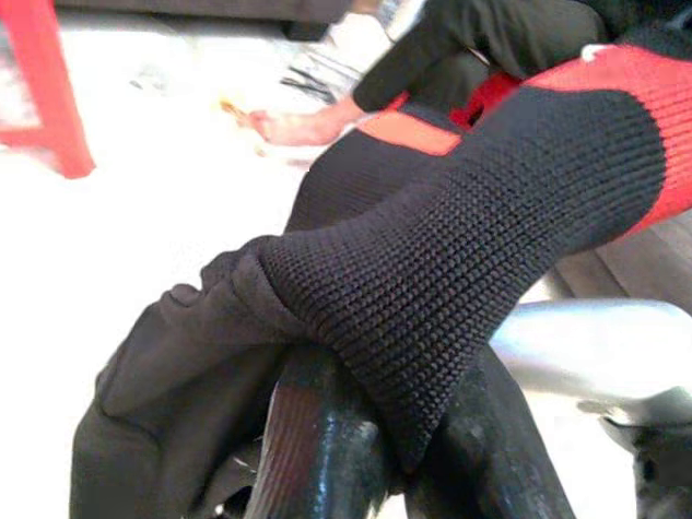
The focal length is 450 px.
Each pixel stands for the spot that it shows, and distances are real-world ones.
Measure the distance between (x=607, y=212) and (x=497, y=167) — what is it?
0.019 meters

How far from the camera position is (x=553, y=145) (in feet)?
0.213

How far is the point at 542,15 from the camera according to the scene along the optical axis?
2.414 ft

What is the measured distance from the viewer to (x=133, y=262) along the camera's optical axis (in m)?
0.843

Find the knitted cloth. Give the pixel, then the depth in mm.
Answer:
(454, 270), 61 mm

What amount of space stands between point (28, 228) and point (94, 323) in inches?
8.68

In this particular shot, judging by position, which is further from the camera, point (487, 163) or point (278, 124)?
point (278, 124)

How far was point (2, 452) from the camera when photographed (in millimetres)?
637

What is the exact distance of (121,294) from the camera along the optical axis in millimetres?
806

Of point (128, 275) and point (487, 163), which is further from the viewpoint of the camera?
point (128, 275)

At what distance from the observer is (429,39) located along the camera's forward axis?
789 mm

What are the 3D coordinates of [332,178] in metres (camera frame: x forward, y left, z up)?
(0.114, 0.003, 0.021)

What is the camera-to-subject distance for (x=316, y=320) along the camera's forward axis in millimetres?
63

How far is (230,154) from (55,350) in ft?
1.828

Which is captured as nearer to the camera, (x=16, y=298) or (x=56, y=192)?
(x=16, y=298)

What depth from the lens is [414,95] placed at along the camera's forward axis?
0.856 m

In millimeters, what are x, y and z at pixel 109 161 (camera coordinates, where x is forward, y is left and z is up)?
(927, 492, 205)

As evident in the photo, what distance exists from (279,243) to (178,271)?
0.859 meters
